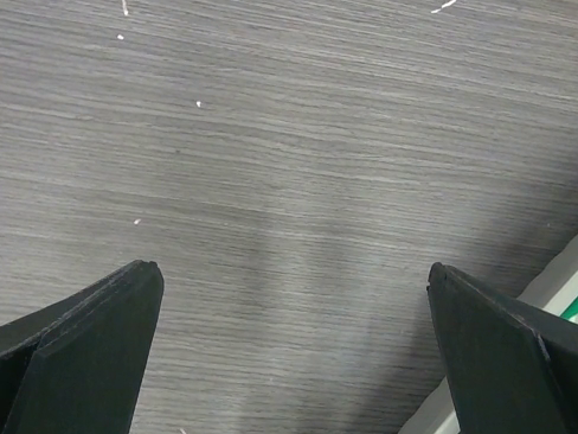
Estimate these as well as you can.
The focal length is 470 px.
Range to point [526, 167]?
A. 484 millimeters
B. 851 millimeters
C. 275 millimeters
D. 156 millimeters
C. 275 millimeters
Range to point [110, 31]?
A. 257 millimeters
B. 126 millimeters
A. 257 millimeters
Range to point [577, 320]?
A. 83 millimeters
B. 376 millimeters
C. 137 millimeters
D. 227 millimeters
D. 227 millimeters
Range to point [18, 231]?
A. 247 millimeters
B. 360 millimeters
A. 247 millimeters
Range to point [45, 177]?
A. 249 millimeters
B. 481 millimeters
A. 249 millimeters
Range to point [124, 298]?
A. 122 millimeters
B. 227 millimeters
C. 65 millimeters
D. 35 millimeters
A. 122 millimeters
